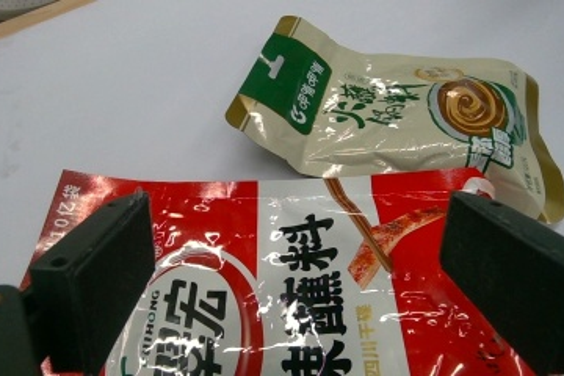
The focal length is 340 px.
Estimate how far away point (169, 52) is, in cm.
28.2
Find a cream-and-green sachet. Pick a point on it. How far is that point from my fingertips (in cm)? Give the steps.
Where the fingertips would meet: pixel (289, 210), depth ≈ 11.4 cm
Cream-and-green sachet: pixel (357, 113), depth ≈ 21.0 cm
Forward = object depth − fingertip depth = 21.0 − 11.4 = 9.6 cm
Right of the fingertips ≈ 5.1 cm
Down from the fingertips ≈ -5.4 cm
Distance = √(forward² + right² + down²) = √(9.6² + 5.1² + (-5.4)²) = 12.1 cm
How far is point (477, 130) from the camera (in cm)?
17.6
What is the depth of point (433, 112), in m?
0.191
